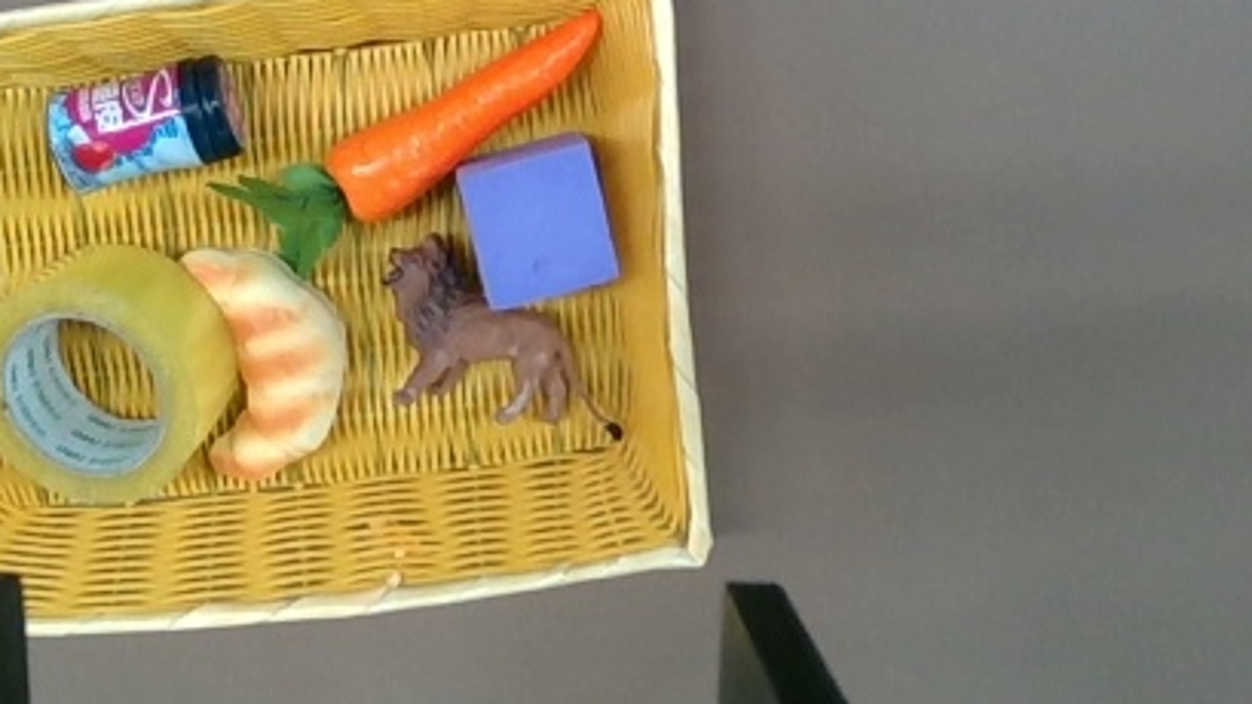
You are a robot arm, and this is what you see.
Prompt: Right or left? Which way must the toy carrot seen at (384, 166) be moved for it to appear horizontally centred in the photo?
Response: Right.

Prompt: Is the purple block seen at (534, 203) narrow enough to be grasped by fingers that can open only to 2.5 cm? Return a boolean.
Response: False

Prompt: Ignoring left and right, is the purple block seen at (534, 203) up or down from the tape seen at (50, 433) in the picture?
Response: Up.

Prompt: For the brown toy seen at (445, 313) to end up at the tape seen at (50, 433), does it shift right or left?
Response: Left.

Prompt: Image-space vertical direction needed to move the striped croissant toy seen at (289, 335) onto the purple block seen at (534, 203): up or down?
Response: Up.

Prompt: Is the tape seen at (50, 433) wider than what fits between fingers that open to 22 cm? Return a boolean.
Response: False

